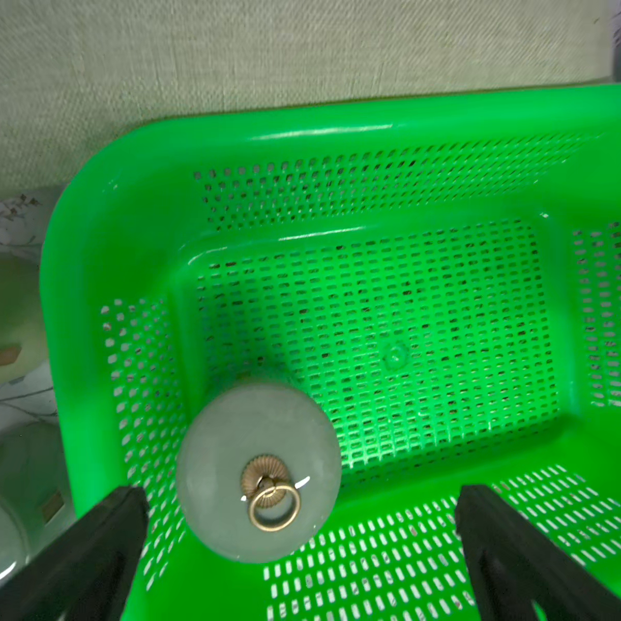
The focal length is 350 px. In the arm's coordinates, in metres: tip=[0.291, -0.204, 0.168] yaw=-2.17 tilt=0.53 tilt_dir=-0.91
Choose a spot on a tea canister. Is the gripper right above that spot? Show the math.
Tea canister: at (257, 467)
Where the gripper would land: (285, 426)
Error right in the picture ≈ -0.012 m
Error up in the picture ≈ -0.016 m
Picture right, in the arm's axes = (cos(yaw), sin(yaw)) = (cos(-2.17), sin(-2.17)) = (-0.564, -0.826)
Picture up, in the arm's axes = (-sin(yaw), cos(yaw)) = (0.826, -0.564)
Move = error right × picture right + error up × picture up = -0.012 × (-0.564, -0.826) + (-0.016) × (0.826, -0.564) = (-0.006, 0.019) m
New position = tip + move = (0.291, -0.204) + (-0.006, 0.019) = (0.285, -0.185) m
Length of the move = √((-0.006)² + 0.019²) = 0.01992 m
Lined up (within 0.02 m)? 0.01992 < 0.02, so yes
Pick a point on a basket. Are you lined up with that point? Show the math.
Basket: at (429, 115)
Where the gripper would land: (285, 426)
Error right in the picture ≈ 0.071 m
Error up in the picture ≈ 0.142 m
Picture right, in the arm's axes = (cos(yaw), sin(yaw)) = (cos(-2.17), sin(-2.17)) = (-0.564, -0.826)
Picture up, in the arm's axes = (-sin(yaw), cos(yaw)) = (0.826, -0.564)
Move = error right × picture right + error up × picture up = 0.071 × (-0.564, -0.826) + 0.142 × (0.826, -0.564) = (0.077, -0.139) m
New position = tip + move = (0.291, -0.204) + (0.077, -0.139) = (0.368, -0.343) m
Length of the move = √(0.077² + (-0.139)²) = 0.159 m
Lined up (within 0.02 m)? 0.159 ≥ 0.02, so no
